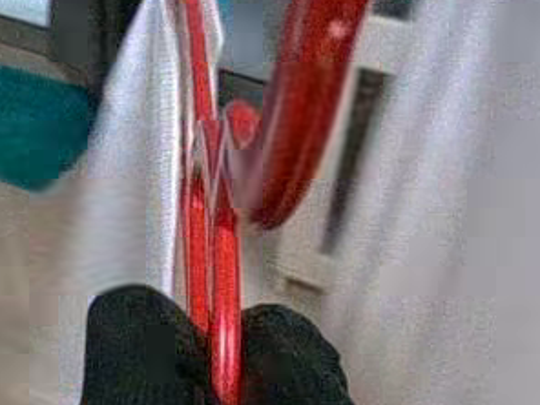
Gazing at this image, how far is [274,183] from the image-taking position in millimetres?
67

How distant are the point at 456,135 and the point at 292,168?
1.010 feet

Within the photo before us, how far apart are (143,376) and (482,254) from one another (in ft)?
0.992

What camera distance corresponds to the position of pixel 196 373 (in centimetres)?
7.6

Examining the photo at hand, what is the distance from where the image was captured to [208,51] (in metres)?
0.139

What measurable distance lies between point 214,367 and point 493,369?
0.300 metres

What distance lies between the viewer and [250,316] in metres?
0.088

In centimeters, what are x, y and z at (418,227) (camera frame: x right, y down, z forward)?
(7.7, 1.4, 41.3)

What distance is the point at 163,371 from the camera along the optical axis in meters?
0.073

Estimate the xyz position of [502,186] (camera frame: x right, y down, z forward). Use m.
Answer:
(0.095, -0.006, 0.332)

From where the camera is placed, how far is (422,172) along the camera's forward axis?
399 millimetres

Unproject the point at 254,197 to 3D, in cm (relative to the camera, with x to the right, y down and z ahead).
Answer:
(-0.2, 0.0, 7.1)

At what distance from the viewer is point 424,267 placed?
1.352 feet

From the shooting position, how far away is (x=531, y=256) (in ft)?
1.044

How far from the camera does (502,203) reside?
1.095 ft

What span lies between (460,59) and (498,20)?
0.105 feet
